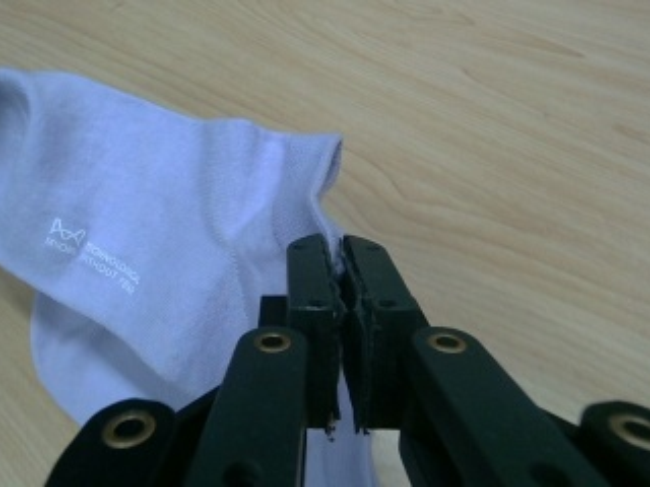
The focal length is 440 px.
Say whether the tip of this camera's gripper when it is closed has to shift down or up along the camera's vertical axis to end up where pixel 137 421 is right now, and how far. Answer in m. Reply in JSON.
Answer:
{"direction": "down", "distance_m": 0.017}

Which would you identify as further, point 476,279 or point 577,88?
point 577,88

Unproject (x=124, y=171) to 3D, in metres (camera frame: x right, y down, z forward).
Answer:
(-0.072, -0.026, 0.154)

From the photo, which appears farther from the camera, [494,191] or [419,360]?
[494,191]

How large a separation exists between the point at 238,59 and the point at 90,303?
21.7 centimetres

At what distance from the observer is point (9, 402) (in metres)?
0.175

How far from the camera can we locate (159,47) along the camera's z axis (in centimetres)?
30.5

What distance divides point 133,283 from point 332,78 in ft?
0.660

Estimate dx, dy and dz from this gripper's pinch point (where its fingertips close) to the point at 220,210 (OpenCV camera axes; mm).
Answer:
(-30, -16, 9)

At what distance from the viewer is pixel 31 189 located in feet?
0.494

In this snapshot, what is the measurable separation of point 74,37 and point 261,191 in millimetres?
293

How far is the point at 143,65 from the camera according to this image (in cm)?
29.4

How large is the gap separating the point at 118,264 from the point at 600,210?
0.217 meters

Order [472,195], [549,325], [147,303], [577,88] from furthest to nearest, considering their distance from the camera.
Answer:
1. [577,88]
2. [472,195]
3. [549,325]
4. [147,303]

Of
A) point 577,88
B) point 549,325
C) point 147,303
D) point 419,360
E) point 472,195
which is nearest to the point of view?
point 419,360

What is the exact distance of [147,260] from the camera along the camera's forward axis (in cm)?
13.0

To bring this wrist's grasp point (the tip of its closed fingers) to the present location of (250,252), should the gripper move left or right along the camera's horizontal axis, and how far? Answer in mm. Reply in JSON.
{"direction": "left", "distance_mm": 20}

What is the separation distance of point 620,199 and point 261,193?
0.191m

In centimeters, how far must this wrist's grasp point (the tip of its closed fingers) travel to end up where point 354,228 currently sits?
10.8

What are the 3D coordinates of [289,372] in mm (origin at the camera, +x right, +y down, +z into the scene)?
(-5, 19, 63)

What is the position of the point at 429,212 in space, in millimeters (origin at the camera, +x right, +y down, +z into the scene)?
(51, -16, 223)

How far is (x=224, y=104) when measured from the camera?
27.0 centimetres

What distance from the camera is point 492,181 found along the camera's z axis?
0.762 ft

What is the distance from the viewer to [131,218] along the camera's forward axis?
142mm

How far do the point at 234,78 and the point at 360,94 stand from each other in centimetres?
8.3

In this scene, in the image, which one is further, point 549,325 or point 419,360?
point 549,325

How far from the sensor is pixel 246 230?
4.61 inches
